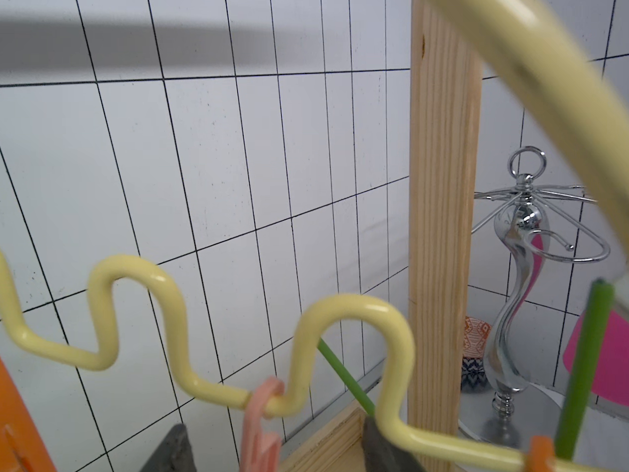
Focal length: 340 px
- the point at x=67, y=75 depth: 9.4 inches
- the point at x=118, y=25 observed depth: 10.2 inches
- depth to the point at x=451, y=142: 10.2 inches
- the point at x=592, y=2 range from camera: 18.0 inches
